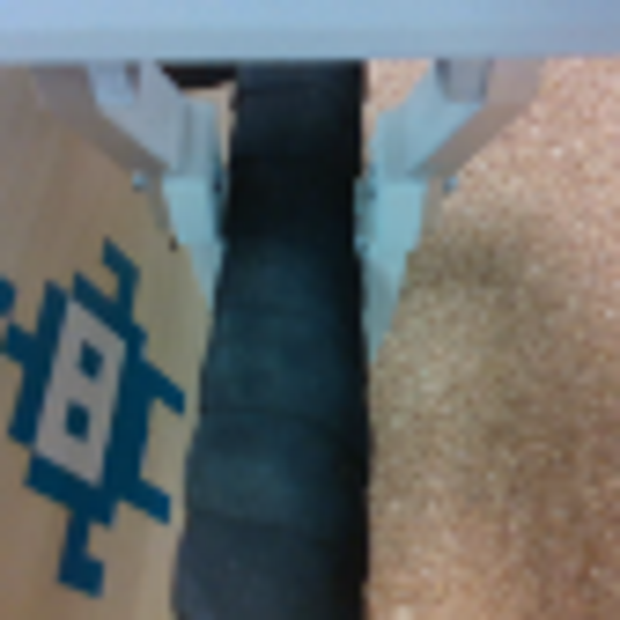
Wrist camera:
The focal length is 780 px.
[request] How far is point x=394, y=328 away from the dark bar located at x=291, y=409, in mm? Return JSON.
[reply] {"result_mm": 177}
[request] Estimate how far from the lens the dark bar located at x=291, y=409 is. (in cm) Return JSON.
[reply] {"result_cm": 13.5}
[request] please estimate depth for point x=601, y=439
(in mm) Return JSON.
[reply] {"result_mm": 259}
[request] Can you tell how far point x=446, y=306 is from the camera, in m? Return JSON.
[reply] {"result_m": 0.305}
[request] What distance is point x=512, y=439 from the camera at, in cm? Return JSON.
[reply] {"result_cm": 26.9}
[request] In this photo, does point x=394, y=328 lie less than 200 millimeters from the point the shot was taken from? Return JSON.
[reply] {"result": false}
